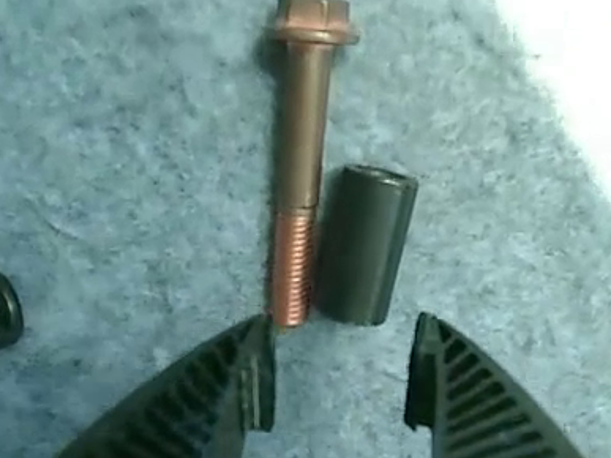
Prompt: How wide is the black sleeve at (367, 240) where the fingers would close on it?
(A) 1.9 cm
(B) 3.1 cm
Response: (A)

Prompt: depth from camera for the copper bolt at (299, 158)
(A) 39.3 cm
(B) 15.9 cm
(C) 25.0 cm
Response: (B)

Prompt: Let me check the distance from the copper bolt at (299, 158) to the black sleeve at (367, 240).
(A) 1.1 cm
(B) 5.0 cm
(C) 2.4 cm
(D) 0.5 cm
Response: (C)

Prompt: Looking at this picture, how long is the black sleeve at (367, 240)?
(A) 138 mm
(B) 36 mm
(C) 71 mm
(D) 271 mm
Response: (B)

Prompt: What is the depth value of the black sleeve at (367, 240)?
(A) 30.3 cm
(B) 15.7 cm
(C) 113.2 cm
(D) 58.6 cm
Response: (B)

